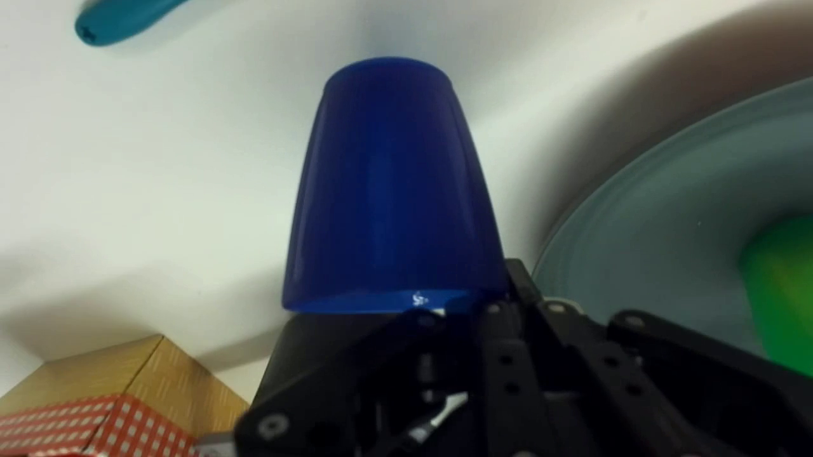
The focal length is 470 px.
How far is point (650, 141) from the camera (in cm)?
20.3
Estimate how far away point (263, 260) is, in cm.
29.7
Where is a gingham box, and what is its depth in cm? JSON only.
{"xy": [101, 393], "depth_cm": 31.8}
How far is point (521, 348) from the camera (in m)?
0.10
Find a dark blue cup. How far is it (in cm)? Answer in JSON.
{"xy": [393, 191], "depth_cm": 13.7}
